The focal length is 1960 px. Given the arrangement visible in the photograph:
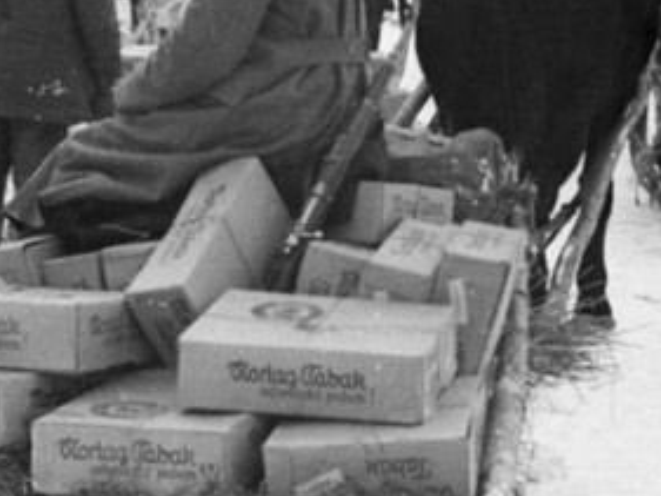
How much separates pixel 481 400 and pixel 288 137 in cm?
93

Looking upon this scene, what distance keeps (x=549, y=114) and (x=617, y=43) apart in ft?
1.22

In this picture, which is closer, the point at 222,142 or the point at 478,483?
the point at 478,483

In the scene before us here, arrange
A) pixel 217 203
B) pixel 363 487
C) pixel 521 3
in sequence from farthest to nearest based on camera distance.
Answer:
pixel 521 3 → pixel 217 203 → pixel 363 487

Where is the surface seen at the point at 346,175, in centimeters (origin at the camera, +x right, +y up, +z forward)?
(4, 19, 498)

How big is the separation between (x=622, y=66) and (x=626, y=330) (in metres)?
1.08

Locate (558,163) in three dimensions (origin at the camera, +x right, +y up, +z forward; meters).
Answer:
(0.83, 0.31, 7.06)

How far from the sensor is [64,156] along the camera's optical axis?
196 inches

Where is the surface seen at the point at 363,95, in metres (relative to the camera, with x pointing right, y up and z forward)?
(0.09, 0.40, 5.08)

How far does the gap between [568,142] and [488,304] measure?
106 inches

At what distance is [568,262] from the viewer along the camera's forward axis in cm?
644

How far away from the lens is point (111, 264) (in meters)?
4.67

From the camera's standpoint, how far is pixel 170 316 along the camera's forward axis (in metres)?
4.30

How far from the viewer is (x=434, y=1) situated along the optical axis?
22.7 feet

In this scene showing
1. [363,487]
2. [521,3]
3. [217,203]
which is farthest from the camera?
[521,3]

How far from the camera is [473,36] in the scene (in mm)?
6868

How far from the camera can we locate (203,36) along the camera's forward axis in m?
4.71

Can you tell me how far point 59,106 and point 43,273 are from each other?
8.40 feet

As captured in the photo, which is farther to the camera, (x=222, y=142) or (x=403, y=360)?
(x=222, y=142)

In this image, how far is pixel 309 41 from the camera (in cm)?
485

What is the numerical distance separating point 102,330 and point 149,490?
49 cm

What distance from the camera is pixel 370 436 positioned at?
3.89m
